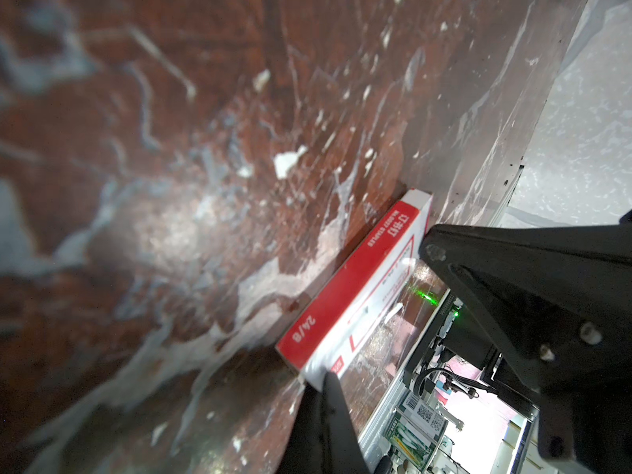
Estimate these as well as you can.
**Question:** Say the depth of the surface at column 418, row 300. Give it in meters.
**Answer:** 0.223 meters

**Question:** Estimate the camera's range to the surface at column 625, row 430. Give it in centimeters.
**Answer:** 8.7 centimeters

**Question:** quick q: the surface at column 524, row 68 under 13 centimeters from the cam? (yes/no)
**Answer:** No

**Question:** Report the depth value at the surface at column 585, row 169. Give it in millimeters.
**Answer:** 418 millimeters

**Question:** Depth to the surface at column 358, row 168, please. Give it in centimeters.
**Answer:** 7.7 centimeters

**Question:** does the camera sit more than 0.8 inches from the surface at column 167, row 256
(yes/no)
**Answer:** Yes

